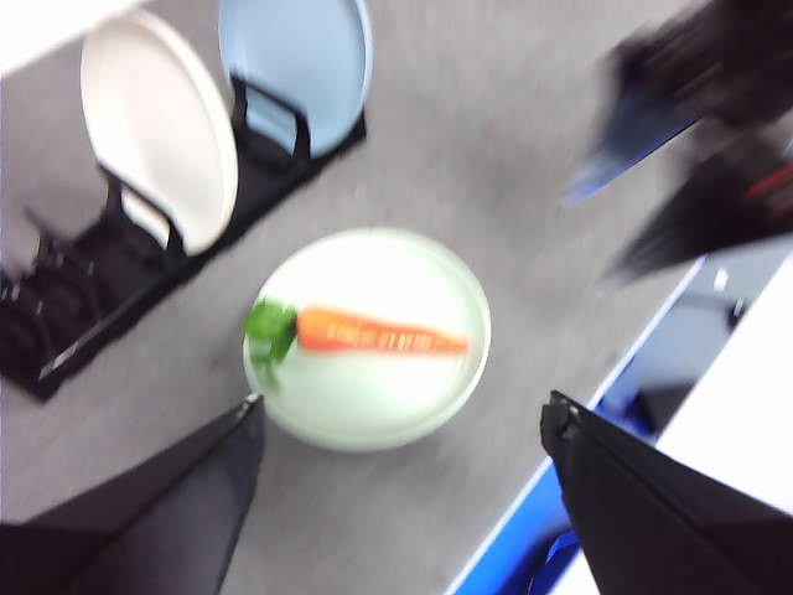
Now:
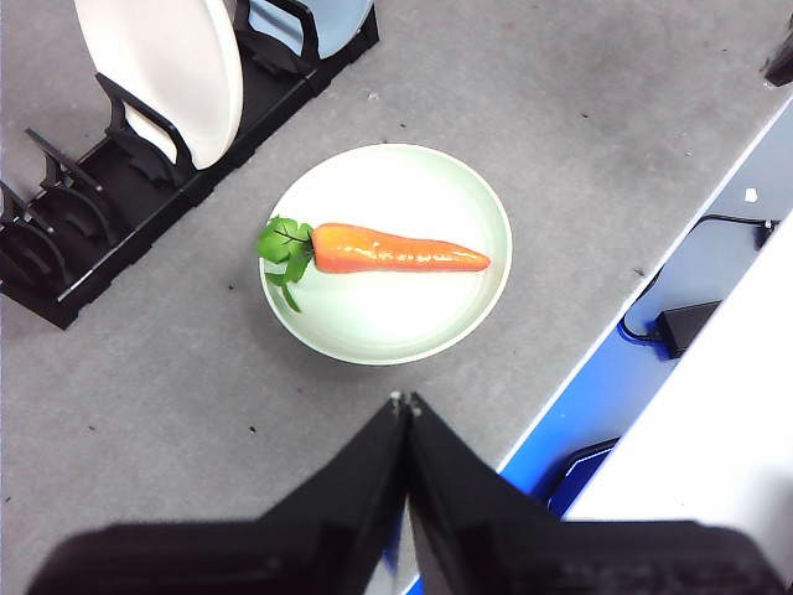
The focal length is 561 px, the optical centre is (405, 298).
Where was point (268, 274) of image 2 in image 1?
[252, 355]
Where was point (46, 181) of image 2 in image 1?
[37, 261]
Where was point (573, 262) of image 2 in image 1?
[548, 348]
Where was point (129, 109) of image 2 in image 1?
[125, 195]
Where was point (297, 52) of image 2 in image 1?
[290, 149]
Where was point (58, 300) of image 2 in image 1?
[38, 379]
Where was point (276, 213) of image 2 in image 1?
[264, 294]
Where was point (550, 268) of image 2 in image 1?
[527, 354]
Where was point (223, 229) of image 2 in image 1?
[210, 309]
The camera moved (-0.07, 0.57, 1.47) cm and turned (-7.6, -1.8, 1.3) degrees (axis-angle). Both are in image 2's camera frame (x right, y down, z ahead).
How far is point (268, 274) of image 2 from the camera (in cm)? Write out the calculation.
In image 1: (252, 355)
Lens distortion: small
With the camera's turn undone = (252, 355) rotated by (7.6, 1.8, -1.3) degrees = (272, 283)
Disparity in y = 283 - 274 = 9 px, too small to triangulate
Depth: about 44.3 cm
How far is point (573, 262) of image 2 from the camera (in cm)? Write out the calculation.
In image 1: (548, 348)
Lens distortion: small
With the camera's turn undone = (548, 348) rotated by (7.6, 1.8, -1.3) degrees = (567, 270)
Disparity in y = 270 - 262 = 8 px, too small to triangulate
Depth: about 45.7 cm
